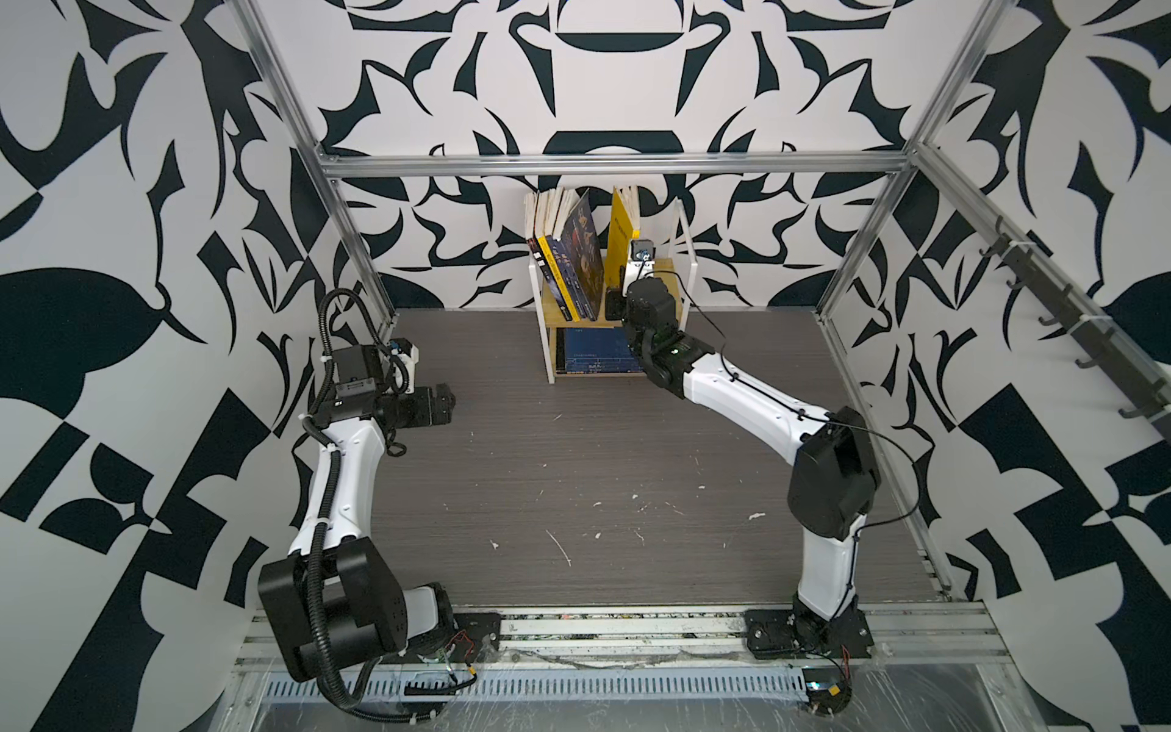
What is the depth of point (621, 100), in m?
0.88
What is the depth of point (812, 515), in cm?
52.8
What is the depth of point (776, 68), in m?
0.83
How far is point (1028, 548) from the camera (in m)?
0.70
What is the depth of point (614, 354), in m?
1.04
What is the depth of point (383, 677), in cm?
71.8
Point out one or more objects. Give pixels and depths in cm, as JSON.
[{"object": "white slotted cable duct", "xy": [472, 684], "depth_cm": 71.2}, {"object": "black book leaning on shelf", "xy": [544, 266], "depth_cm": 82.5}]
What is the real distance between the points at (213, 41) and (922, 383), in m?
1.40
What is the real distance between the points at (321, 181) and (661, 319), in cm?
80.0
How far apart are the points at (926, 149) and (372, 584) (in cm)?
115.6
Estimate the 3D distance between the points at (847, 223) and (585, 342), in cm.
67.9
